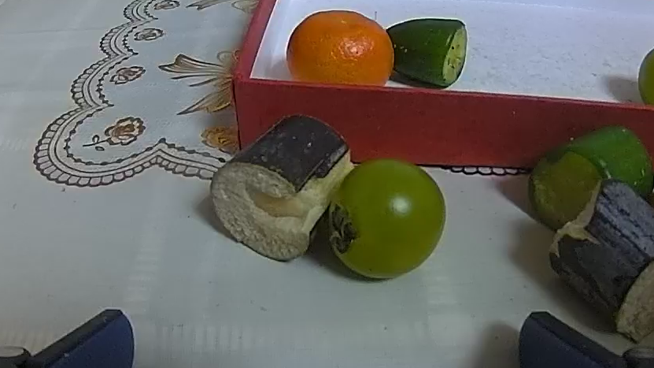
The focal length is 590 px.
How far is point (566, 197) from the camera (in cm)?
17.5
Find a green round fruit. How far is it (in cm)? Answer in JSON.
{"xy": [385, 218], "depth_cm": 15.5}
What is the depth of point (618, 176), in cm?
16.6
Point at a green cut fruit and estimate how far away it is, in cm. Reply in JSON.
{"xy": [429, 47], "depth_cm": 24.1}
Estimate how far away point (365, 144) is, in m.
0.21
